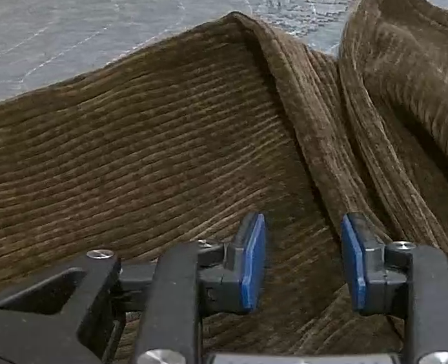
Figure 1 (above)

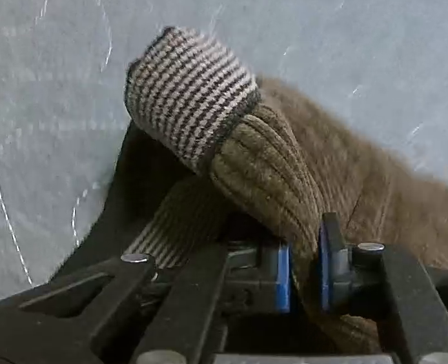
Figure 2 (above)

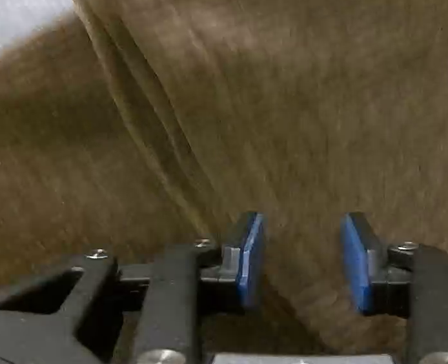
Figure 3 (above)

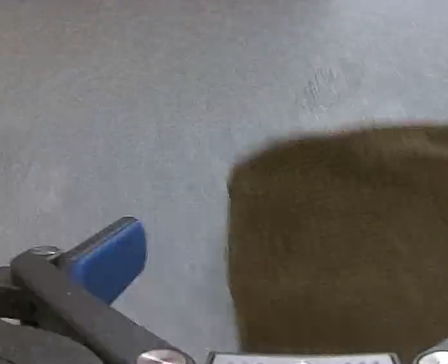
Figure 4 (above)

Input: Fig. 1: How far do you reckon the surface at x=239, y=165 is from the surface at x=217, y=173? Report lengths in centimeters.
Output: approx 1.5 centimeters
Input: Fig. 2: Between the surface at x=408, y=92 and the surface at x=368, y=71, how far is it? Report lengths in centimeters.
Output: Approximately 3.5 centimeters.
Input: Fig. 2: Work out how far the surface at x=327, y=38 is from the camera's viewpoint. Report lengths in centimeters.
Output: Looks like 32.7 centimeters.
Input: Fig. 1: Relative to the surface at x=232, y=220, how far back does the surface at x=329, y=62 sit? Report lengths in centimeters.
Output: Depth difference is 4.8 centimeters.
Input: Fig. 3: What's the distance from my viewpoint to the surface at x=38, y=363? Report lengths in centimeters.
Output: Roughly 6.8 centimeters from the viewpoint.
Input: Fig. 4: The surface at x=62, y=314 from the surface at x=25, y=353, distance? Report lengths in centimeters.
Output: About 1.5 centimeters.
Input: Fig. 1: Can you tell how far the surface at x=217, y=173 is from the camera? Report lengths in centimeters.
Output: The camera is 30.8 centimeters from the surface at x=217, y=173.
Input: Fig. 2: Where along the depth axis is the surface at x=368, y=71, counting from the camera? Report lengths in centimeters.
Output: 32.8 centimeters from the camera.
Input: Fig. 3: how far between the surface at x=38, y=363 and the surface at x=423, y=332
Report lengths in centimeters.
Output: I'd say 6.1 centimeters.
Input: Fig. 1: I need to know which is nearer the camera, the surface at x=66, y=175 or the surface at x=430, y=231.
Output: The surface at x=430, y=231 is nearer the lens.
